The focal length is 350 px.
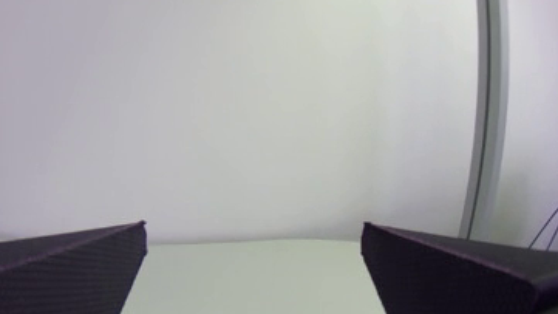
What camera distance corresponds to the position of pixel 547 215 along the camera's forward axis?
3.497 feet

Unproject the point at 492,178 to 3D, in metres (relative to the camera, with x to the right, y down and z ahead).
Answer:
(0.433, 0.048, 0.620)

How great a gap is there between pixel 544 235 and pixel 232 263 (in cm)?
119.0

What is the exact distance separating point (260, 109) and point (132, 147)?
0.972 feet

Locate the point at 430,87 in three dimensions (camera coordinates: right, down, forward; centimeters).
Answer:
(38.8, -17.3, 82.9)

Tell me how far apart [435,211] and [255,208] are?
0.51 metres

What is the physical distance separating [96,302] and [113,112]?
711 mm

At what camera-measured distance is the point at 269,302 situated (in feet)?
1.91

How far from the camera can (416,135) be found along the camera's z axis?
2.797 feet

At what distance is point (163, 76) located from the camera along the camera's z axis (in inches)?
27.70

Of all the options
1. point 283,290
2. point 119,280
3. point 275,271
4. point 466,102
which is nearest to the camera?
point 119,280

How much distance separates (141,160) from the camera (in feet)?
2.42

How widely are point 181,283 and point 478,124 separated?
66.8 cm

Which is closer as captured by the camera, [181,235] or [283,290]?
[283,290]

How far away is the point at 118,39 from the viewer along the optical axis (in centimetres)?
66.3

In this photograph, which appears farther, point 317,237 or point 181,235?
point 317,237

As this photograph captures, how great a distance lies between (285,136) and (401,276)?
704 mm

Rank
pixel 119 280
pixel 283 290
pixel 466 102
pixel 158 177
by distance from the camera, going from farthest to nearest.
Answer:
pixel 466 102 > pixel 158 177 > pixel 283 290 > pixel 119 280

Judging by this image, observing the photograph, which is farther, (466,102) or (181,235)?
(466,102)

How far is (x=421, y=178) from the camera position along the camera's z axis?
2.911ft

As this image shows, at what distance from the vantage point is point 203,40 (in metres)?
0.70

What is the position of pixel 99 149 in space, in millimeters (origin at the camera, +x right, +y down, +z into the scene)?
(-398, -14, 713)

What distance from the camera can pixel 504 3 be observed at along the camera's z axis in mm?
539
